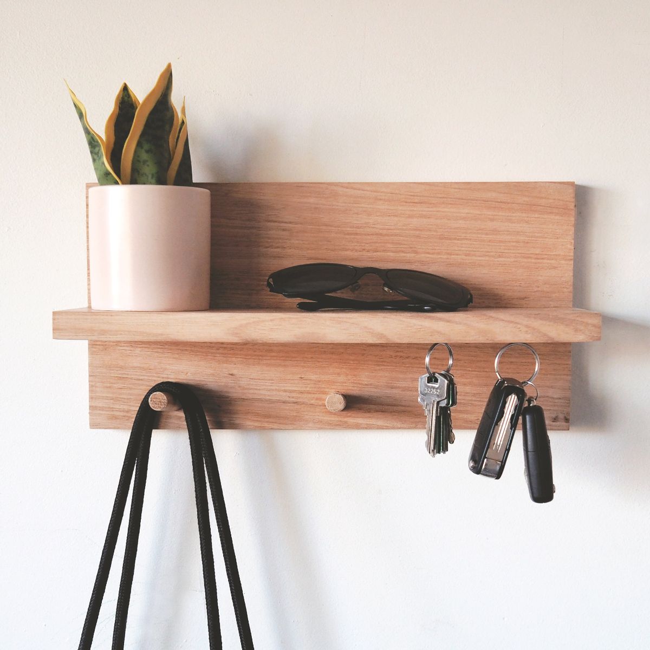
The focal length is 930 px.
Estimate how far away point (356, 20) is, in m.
0.673
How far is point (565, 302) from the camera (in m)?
0.667
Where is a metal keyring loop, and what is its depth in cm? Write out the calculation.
Position in the image: (511, 345)
Endpoints: (494, 358), (539, 363)
Span in pixels = √((539 - 494)² + (363 - 358)²) = 45 px
Real span ≈ 3.1 cm
Depth = focal length · real span / span in pixels = 930 · 3.1 / 45 = 64.1 cm
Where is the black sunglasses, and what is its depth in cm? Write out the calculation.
Position in the image: (348, 275)
Endpoints: (266, 281), (471, 295)
Span in pixels = √((471 - 266)² + (295 - 281)²) = 205 px
Real span ≈ 13.8 cm
Depth = focal length · real span / span in pixels = 930 · 13.8 / 205 = 62.6 cm
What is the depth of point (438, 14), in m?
0.673
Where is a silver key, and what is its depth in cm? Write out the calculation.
Position in the image: (433, 405)
Endpoints: (432, 455), (434, 372)
Span in pixels = √((434 - 432)² + (455 - 372)²) = 83 px
Real span ≈ 5.5 cm
Depth = focal length · real span / span in pixels = 930 · 5.5 / 83 = 61.6 cm
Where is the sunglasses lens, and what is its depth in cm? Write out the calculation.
Position in the image: (313, 278)
Endpoints: (272, 281), (355, 275)
Span in pixels = √((355 - 272)² + (281 - 275)²) = 83 px
Real span ≈ 5.7 cm
Depth = focal length · real span / span in pixels = 930 · 5.7 / 83 = 63.9 cm
